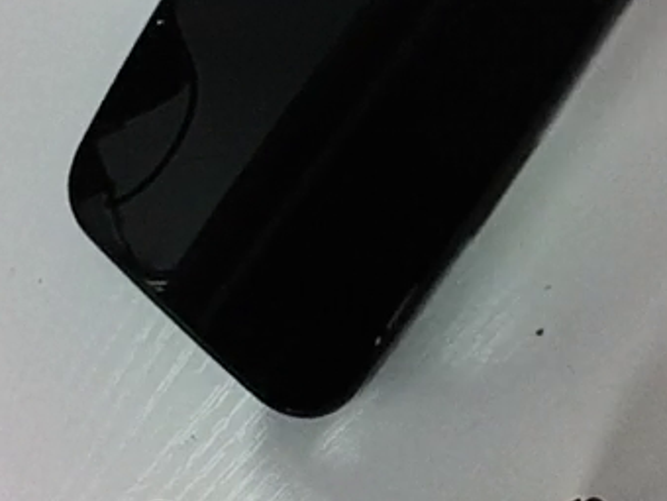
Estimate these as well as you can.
Input: How far is the spot at pixel 581,443 from me, looking through this camera in millimeters? Reply in plain English.
Output: The z-distance from the camera to the spot at pixel 581,443 is 100 mm.
Input: The spot at pixel 491,177 vs the spot at pixel 73,128, which is nearer the lens? Reply in plain English.
Output: Comparing how far the spot at pixel 491,177 and the spot at pixel 73,128 are from the camera, the nearer is the spot at pixel 491,177.
Input: Given the spot at pixel 42,437 and the spot at pixel 632,417, return the one closer to the camera. Reply in plain English.
Output: Comparing the spot at pixel 42,437 with the spot at pixel 632,417, the nearer to the camera is the spot at pixel 632,417.
